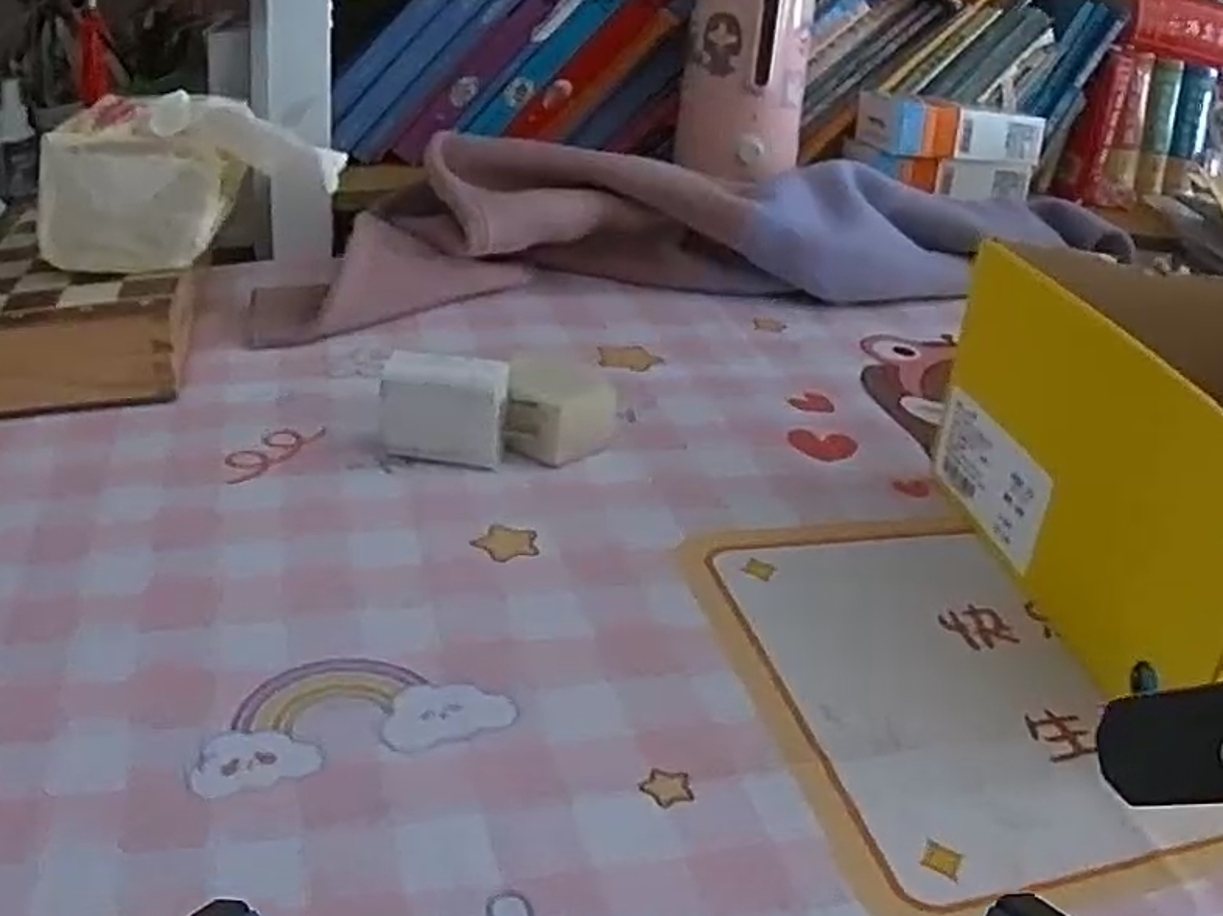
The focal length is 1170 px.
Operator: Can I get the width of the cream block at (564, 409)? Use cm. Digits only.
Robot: 5.2
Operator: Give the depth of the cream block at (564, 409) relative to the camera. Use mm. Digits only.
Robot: 497
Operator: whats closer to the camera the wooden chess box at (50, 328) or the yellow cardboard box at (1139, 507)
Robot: yellow cardboard box
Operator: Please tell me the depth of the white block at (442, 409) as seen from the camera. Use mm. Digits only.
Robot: 488
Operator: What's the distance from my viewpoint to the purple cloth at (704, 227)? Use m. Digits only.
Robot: 0.690
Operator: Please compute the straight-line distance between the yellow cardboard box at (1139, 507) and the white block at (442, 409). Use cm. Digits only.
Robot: 28.6
